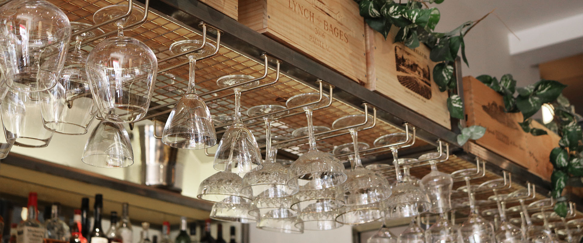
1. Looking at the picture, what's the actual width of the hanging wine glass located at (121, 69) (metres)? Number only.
0.11
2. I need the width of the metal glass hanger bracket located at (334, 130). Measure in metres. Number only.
0.09
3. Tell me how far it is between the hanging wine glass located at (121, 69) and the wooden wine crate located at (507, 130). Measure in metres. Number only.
1.59
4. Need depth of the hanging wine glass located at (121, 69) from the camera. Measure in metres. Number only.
1.39
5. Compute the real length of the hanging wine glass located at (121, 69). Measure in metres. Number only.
0.19
